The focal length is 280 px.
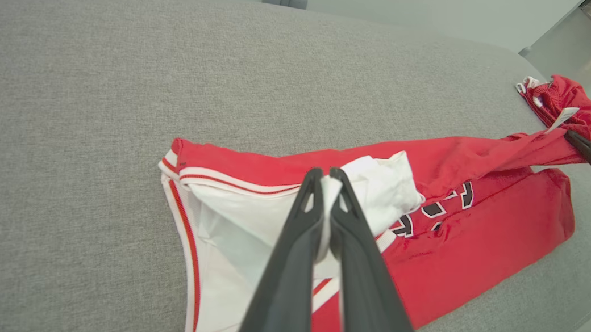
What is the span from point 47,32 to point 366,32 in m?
0.371

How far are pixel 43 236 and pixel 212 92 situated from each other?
0.159 m

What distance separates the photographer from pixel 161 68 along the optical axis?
25.7 cm

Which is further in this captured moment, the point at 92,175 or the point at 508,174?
the point at 508,174

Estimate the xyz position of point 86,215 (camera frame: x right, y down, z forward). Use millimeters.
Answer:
(-135, 32, 186)

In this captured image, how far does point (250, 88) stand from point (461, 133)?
0.861ft

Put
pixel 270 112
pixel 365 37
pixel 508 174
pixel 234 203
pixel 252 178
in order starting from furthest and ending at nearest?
pixel 365 37, pixel 508 174, pixel 270 112, pixel 252 178, pixel 234 203

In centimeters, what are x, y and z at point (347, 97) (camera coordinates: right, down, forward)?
(5.8, -7.6, 30.3)

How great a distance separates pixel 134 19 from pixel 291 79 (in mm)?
167

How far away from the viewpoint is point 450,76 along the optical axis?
39.7 cm

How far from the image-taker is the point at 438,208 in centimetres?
26.1

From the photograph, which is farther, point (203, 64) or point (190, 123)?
point (203, 64)

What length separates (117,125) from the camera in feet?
0.720

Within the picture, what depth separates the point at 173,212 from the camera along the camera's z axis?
0.199 meters

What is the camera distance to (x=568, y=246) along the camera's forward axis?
312mm

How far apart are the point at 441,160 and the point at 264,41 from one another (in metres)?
0.232

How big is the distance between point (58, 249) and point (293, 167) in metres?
0.159

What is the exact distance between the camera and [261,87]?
27.7cm

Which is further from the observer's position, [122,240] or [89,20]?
[89,20]

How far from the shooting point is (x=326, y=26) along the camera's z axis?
0.378m

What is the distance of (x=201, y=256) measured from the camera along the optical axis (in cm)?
18.9

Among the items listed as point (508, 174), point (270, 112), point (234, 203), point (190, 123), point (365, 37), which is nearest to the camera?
point (234, 203)

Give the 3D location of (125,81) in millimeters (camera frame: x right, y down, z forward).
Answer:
(-143, -72, 240)
